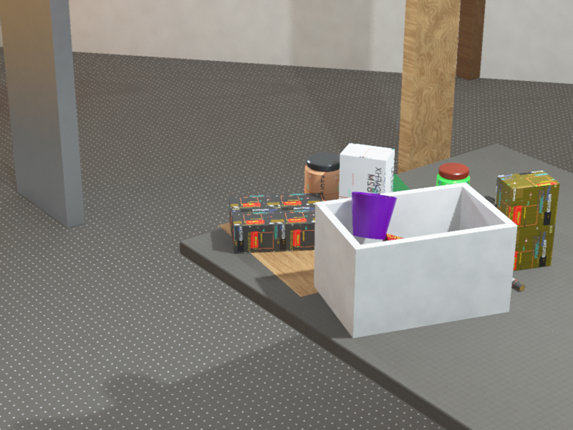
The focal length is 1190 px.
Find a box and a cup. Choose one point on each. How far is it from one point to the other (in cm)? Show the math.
Box: pixel (530, 215), depth ≈ 224.4 cm
Cup: pixel (372, 214), depth ≈ 210.3 cm
Gap across the image ≈ 30.7 cm
Depth gap = 224.4 - 210.3 = 14.1 cm
Total distance = √(gap across the image² + depth gap²) = √(30.7² + 14.1²) = 33.8 cm
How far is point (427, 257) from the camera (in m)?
2.037
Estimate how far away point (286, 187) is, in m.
4.450
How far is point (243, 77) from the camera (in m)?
5.634
